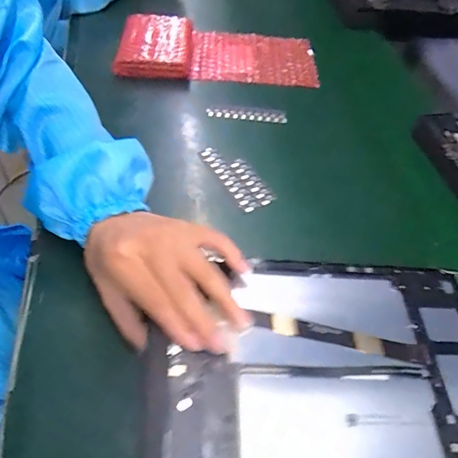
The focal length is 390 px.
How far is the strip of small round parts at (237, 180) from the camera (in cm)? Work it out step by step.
Edges: (209, 147), (258, 208)
Actual span ≈ 8.3 cm
Apparent span = √((258 − 209)² + (208 − 147)²) = 78 px
Depth = focal length × actual span / apparent span = 390 × 8.3 / 78 = 41.5 cm
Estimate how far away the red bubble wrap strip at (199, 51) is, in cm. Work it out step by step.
Edges: (118, 46), (314, 57)
Actual span ≈ 27.3 cm
Apparent span = √((314 − 118)² + (57 − 46)²) = 196 px
Depth = focal length × actual span / apparent span = 390 × 27.3 / 196 = 54.3 cm
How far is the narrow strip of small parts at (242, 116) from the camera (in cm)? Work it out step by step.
Edges: (205, 111), (286, 117)
Actual span ≈ 10.0 cm
Apparent span = √((286 − 205)² + (117 − 111)²) = 81 px
Depth = focal length × actual span / apparent span = 390 × 10.0 / 81 = 48.1 cm
